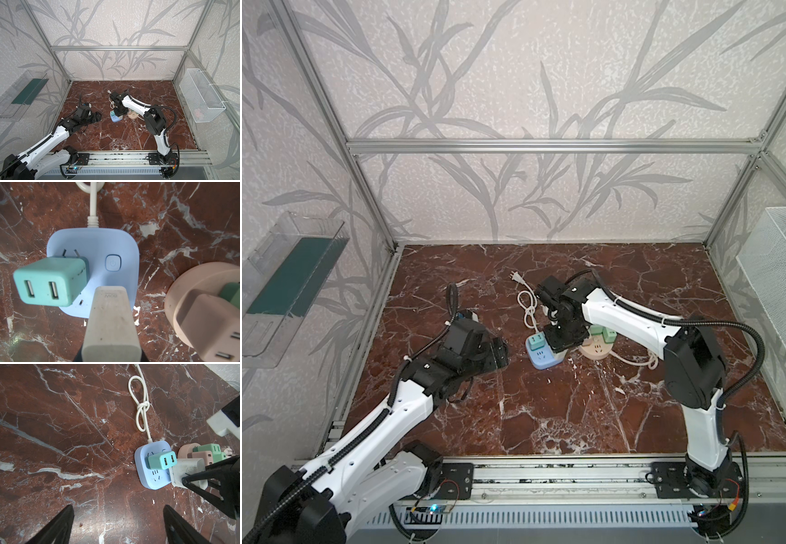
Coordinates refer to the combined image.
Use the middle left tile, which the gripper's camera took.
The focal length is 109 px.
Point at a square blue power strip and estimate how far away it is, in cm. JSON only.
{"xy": [97, 245], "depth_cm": 10.6}
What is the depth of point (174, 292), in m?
0.132
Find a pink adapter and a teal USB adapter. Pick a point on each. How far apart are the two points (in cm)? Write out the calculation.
Pink adapter: at (216, 329), depth ≈ 7.6 cm
Teal USB adapter: at (49, 285), depth ≈ 7.2 cm
Offset in the image plane ≈ 11.9 cm
Depth offset = 7.6 - 7.2 = 0.4 cm
Straight-line distance = √(offset in the image plane² + depth offset²) = √(11.9² + 0.4²) = 11.9 cm
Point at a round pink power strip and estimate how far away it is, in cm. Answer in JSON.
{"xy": [193, 275], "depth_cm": 12.1}
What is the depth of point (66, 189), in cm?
11.9
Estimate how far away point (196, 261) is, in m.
0.130
